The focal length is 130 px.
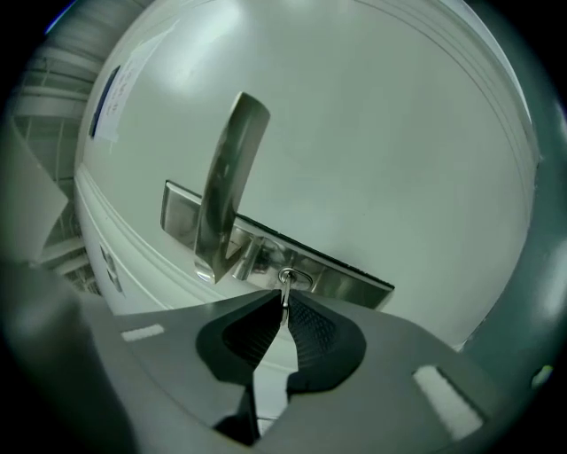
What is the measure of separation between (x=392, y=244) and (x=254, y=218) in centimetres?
15.3

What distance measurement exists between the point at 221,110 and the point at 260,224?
0.125m

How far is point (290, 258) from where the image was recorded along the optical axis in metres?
0.135

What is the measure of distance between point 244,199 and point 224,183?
0.063 m

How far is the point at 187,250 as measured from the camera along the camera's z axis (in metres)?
0.155

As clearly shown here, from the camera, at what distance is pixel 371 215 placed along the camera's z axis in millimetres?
119

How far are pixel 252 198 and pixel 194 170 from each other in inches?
2.90

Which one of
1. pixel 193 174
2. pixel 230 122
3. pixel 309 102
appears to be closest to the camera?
pixel 230 122

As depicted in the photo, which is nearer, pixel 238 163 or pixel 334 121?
pixel 238 163

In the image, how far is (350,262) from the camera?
0.135m

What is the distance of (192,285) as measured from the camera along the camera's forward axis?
0.552 feet

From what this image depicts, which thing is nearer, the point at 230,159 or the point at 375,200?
the point at 230,159

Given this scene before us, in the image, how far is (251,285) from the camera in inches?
6.04

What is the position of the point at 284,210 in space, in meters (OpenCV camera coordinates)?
(0.000, -0.015, 0.128)

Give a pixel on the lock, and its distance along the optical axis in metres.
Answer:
[299,280], 0.139 metres

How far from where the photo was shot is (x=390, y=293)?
0.139 m

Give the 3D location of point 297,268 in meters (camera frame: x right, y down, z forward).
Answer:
(0.013, 0.045, 0.137)

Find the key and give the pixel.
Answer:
(286, 293)

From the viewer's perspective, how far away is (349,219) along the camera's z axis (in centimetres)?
12.2
